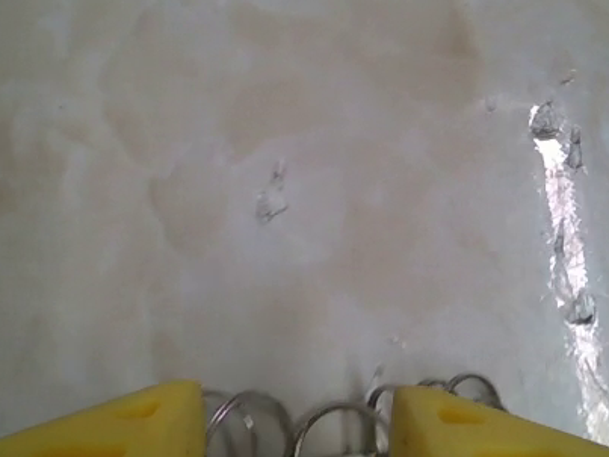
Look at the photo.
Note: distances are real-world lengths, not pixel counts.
- Please compute the straight-line distance between pixel <425, 40> and pixel <94, 441>.
- Best guess: 126 mm.
- what depth is pixel <605, 35> at
- I'd estimate 157 mm.
- Give me the range from the camera to pixel <94, 441>.
- 73 mm from the camera.
- Looking at this photo, what's the depth of pixel <188, 27>?
- 155 mm or so.
- I'd like the distance from the camera to pixel <23, 24>.
- The depth is 154 mm.
- Depth to pixel <425, 40>, please.
- The camera is 156 mm from pixel <425, 40>.
